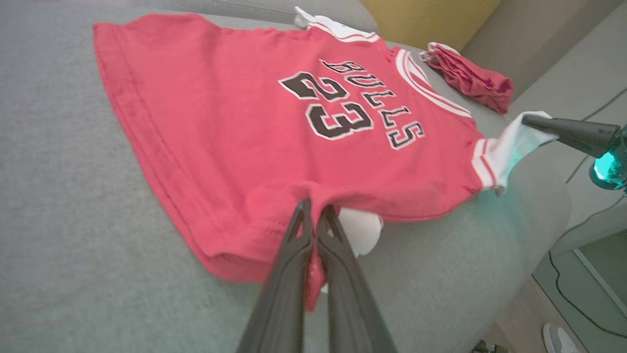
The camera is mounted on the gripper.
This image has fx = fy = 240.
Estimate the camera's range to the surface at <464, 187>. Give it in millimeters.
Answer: 260 mm
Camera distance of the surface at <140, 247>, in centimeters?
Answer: 13.4 cm
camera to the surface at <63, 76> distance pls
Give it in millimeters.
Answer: 173 mm
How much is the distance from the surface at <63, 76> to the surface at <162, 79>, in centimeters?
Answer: 6.9 cm
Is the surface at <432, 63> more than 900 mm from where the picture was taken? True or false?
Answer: false
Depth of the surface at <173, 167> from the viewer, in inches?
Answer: 6.3 in
